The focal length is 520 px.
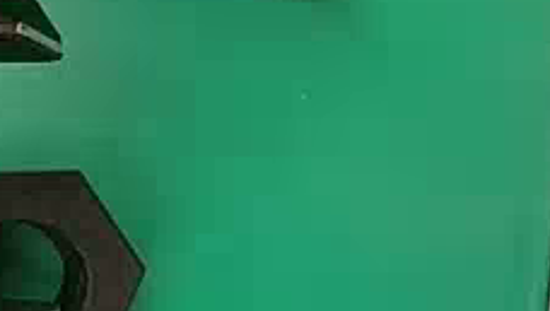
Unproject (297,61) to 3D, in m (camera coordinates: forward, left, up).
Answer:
(0.331, -0.015, 0.059)

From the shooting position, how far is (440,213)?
1.266ft

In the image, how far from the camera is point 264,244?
0.304 metres

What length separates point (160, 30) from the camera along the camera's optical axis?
0.285 metres

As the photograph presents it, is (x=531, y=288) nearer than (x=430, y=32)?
No

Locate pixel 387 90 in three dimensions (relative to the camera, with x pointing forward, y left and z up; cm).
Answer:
(37.0, -8.0, 4.6)

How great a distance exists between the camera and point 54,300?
0.238 metres

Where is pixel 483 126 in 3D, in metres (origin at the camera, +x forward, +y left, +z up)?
(0.423, -0.171, 0.023)

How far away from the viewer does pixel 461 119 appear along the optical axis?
410 millimetres

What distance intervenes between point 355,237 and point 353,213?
0.053 ft

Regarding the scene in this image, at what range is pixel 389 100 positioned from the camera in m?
0.370

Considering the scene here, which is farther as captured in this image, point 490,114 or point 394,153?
point 490,114

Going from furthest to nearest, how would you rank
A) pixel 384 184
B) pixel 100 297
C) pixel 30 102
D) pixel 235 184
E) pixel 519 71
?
1. pixel 519 71
2. pixel 384 184
3. pixel 235 184
4. pixel 30 102
5. pixel 100 297

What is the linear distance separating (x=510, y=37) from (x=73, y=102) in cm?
37.2

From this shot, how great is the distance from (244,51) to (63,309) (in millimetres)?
174

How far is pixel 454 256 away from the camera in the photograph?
389 mm

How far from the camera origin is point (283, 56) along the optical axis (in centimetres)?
32.6

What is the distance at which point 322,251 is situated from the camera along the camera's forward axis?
1.069ft

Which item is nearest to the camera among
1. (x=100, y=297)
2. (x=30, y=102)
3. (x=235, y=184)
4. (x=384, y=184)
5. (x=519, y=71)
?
(x=100, y=297)

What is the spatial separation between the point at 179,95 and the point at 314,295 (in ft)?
0.478

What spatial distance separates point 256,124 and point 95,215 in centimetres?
12.9

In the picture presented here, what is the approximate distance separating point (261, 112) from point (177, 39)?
6.4 cm

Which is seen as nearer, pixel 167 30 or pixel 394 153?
pixel 167 30
